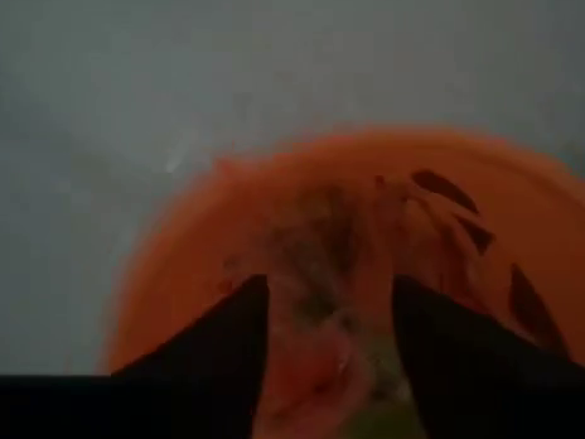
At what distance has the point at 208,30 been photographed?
19.4 cm

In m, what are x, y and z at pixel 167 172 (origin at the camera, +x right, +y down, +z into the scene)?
(-0.062, -0.023, 0.202)

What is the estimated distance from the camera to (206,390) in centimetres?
5.4

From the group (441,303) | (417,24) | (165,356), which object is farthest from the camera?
(417,24)

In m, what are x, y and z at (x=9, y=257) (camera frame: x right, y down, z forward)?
(-0.144, 0.020, 0.207)

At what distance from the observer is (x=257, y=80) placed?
7.75 inches

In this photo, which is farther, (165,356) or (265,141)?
(265,141)

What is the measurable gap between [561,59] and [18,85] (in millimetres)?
263

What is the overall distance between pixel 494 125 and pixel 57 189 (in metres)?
0.219

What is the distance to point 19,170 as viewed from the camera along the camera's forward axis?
0.662 ft

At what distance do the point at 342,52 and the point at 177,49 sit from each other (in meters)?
0.079

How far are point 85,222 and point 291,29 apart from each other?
139 millimetres

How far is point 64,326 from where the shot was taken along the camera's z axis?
0.695 ft

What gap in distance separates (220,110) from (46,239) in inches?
4.32

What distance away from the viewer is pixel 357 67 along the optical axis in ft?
0.643

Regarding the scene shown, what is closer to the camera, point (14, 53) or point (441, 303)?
point (441, 303)

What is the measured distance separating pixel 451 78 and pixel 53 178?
202 mm

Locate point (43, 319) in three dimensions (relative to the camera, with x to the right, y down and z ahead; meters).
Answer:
(-0.129, 0.052, 0.211)

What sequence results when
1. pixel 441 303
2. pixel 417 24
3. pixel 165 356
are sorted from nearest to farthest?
pixel 165 356
pixel 441 303
pixel 417 24

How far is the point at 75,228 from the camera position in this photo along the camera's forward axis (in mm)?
206

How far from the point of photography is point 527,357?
0.063m

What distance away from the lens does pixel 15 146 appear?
0.658 ft

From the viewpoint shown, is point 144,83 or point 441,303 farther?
point 144,83
